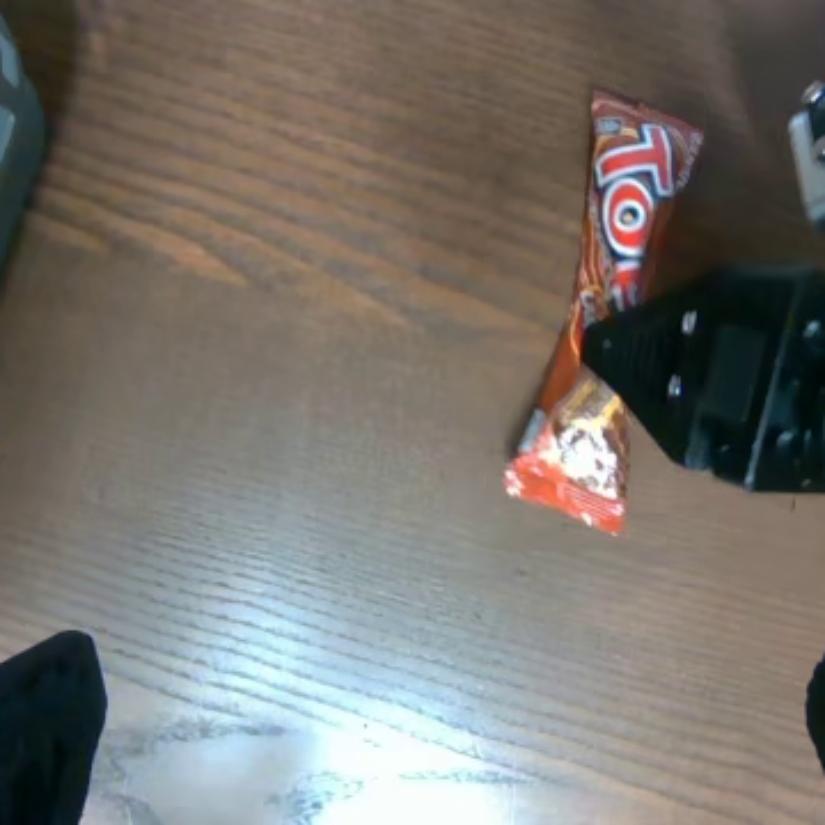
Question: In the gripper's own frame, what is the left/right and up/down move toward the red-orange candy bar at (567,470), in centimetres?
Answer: Go 4.7 cm to the right and 8.2 cm down.

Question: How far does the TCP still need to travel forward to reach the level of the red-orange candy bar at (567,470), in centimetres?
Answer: 19.2 cm forward.

